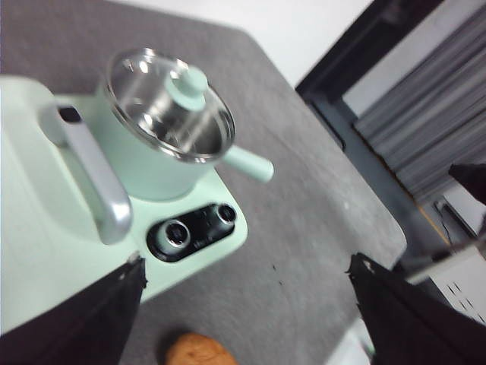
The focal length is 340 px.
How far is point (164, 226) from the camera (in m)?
0.371
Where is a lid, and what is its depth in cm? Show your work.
Location: (169, 93)
Opposite edges: (106, 77), (233, 133)
Size in the image = √((233 - 106)² + (133 - 77)²) = 139 px
Real size ≈ 15.8 cm
Depth = focal length · real size / size in the image = 340 · 15.8 / 139 = 38.6 cm
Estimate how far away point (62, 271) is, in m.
0.274
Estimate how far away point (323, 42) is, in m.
1.431
